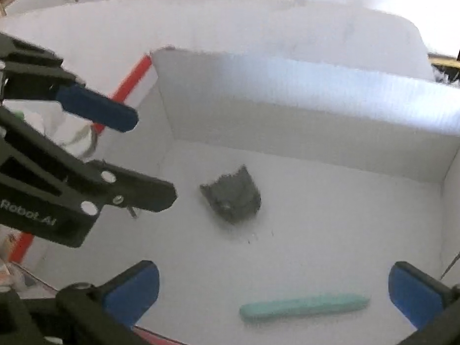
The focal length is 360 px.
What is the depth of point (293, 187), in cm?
33.1
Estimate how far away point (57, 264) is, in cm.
21.0
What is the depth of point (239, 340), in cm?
25.1
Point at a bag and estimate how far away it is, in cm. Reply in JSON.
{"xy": [232, 200], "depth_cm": 28.8}
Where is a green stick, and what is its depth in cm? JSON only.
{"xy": [304, 307], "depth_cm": 26.0}
